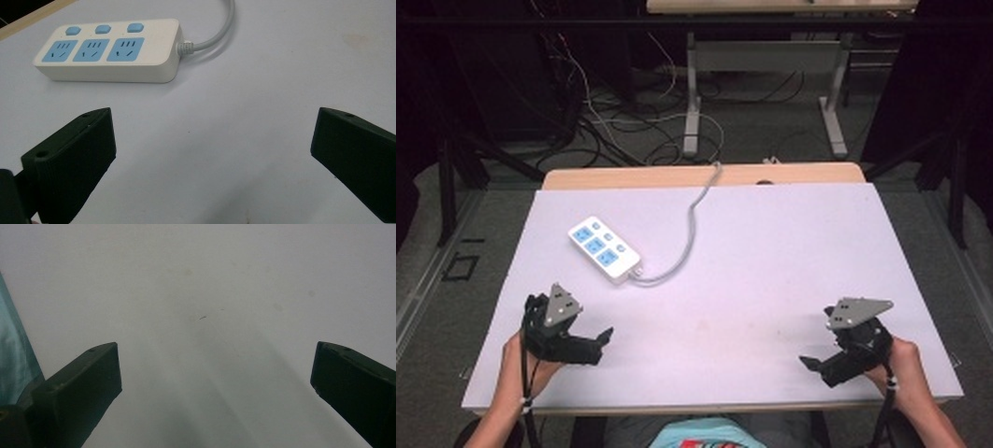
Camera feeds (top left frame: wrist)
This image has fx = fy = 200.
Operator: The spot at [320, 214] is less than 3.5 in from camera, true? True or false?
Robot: False.
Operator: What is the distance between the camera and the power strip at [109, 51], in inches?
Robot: Approx. 8.4 in.
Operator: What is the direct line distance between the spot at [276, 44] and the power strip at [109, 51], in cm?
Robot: Approx. 17.8 cm.
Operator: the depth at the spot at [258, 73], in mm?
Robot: Approx. 202 mm.
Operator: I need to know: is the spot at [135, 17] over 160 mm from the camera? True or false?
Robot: True.
